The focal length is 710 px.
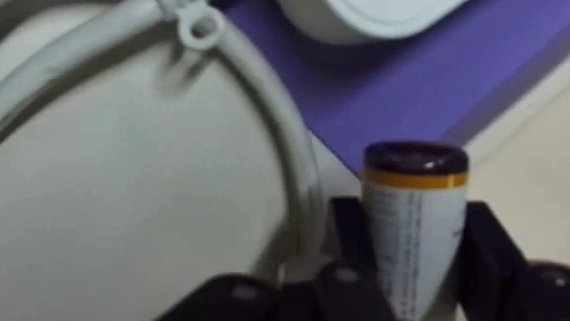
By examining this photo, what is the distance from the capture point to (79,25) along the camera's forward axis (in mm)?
177

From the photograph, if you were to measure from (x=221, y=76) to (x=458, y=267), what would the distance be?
0.086 metres

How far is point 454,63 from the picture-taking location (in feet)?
0.723

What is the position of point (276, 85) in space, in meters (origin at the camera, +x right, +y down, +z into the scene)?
(-0.002, -0.021, 0.199)

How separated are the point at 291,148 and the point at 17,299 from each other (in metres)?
0.087

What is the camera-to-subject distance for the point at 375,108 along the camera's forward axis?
21.6 centimetres

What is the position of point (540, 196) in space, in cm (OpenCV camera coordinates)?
(8.4, 1.2, 23.1)

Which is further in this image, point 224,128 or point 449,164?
point 224,128

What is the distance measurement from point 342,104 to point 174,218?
0.060 metres

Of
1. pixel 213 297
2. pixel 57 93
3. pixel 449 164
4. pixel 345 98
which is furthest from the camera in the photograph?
pixel 345 98

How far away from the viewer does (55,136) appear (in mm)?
193

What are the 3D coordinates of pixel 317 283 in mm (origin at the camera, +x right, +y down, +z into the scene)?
(6, 22, 125)

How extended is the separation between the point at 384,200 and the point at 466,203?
2.1 centimetres

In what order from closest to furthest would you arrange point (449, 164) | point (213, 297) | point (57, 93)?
point (213, 297), point (449, 164), point (57, 93)

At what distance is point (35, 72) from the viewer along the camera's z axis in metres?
0.175

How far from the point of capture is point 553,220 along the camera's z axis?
0.233 meters

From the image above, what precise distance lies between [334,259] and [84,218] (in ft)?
0.291

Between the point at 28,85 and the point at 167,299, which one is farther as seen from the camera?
the point at 167,299

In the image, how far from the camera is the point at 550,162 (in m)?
0.231

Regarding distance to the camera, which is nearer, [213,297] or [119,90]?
[213,297]

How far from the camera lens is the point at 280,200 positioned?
0.212 meters

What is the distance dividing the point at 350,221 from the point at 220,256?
6.7 centimetres

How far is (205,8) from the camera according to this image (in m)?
0.179
